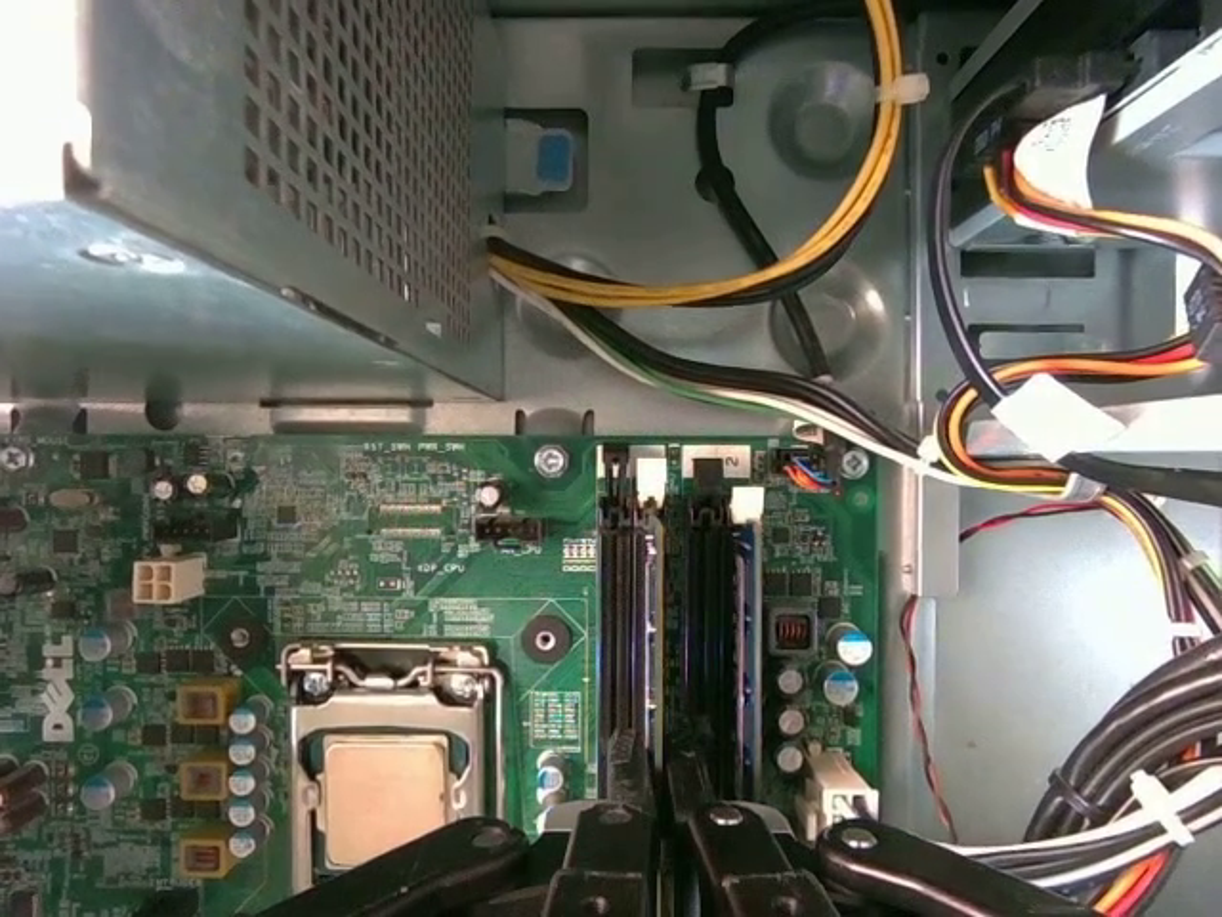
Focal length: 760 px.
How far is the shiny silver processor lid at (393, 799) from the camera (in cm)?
18.4
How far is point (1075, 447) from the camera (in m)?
0.115
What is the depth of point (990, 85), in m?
0.163
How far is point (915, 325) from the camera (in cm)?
18.8
